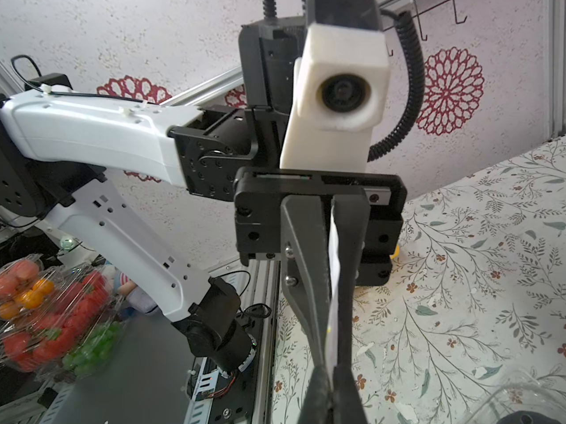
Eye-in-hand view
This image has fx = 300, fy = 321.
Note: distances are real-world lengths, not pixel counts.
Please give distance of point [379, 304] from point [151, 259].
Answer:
34.3 cm
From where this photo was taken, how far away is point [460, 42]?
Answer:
56.3 cm
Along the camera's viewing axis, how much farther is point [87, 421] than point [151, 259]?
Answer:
19.3 cm
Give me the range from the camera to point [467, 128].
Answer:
64.0 cm
